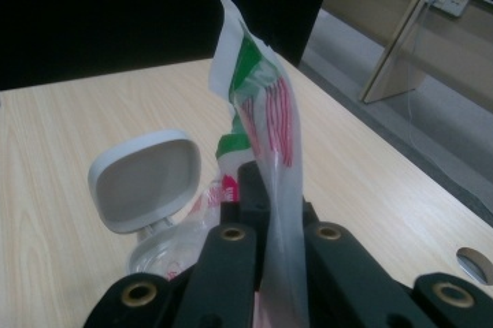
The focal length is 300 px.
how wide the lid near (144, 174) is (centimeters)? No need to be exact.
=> 7
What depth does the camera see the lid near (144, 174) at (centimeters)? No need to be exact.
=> 19
